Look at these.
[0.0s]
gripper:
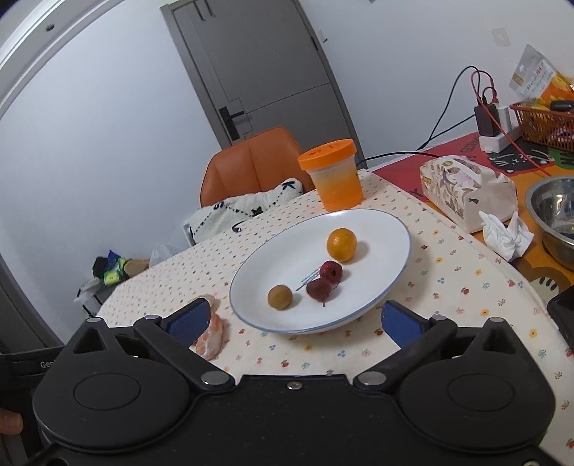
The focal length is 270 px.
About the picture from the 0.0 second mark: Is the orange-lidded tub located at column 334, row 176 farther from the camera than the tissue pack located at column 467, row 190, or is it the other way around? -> the orange-lidded tub
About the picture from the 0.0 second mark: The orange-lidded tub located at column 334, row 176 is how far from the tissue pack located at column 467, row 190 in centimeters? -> 22.9 centimetres
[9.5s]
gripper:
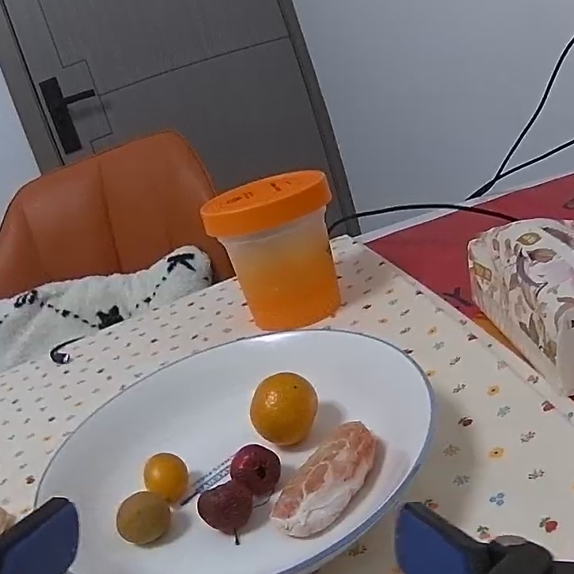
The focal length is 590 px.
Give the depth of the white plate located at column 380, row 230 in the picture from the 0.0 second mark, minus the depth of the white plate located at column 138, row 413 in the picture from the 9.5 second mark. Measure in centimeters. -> -5.6 centimetres
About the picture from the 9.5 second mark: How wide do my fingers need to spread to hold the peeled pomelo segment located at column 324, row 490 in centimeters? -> 2.9 centimetres
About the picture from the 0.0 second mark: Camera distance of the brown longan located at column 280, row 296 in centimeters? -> 28.2 centimetres
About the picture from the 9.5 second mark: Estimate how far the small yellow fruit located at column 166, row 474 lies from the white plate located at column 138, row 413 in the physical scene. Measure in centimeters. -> 6.7 centimetres
